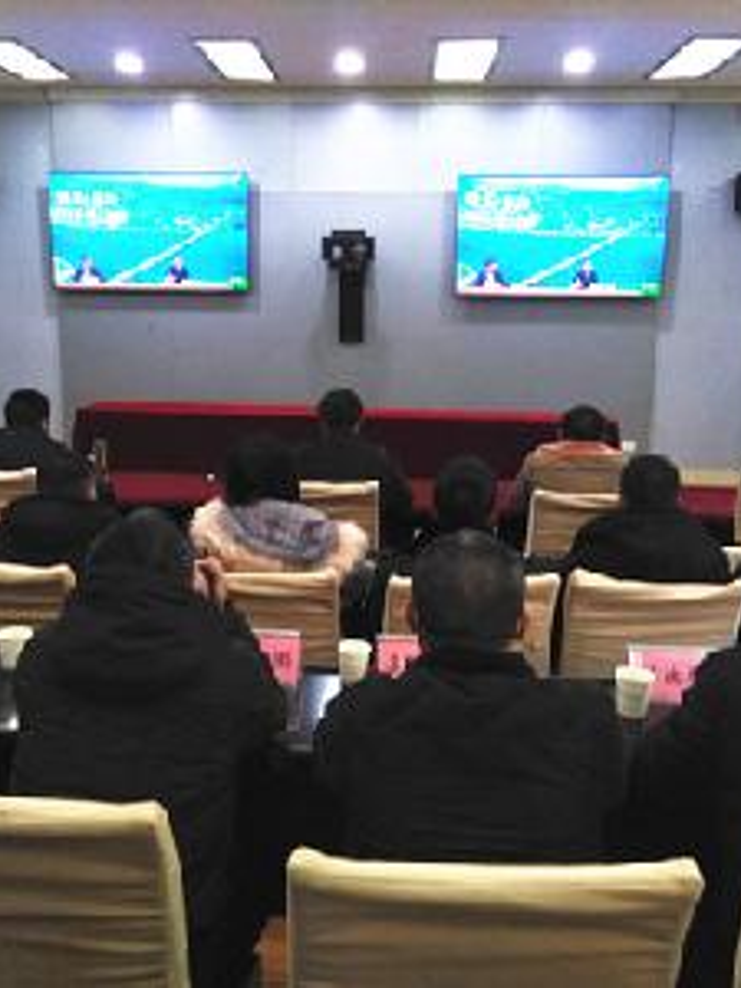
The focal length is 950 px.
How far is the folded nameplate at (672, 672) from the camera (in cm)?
198.5
